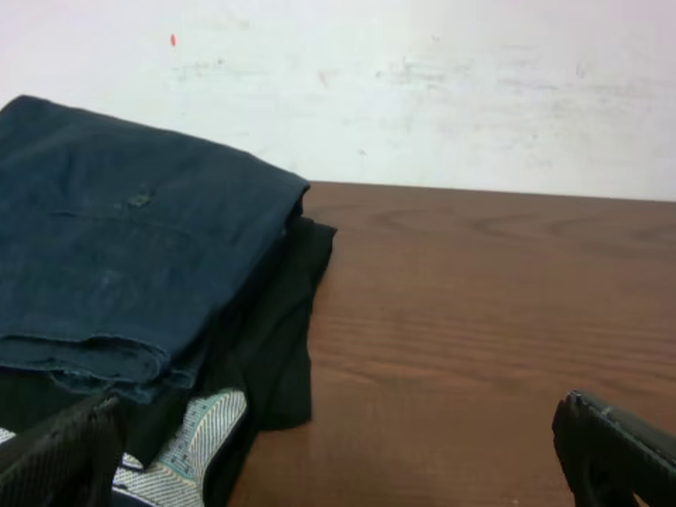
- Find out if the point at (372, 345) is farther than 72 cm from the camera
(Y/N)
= N
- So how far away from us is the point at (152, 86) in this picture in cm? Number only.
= 54.9
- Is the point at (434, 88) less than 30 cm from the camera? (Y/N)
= N
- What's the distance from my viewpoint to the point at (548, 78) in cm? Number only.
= 52.6
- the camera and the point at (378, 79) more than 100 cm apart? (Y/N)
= N
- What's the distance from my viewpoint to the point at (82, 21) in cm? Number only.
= 51.5
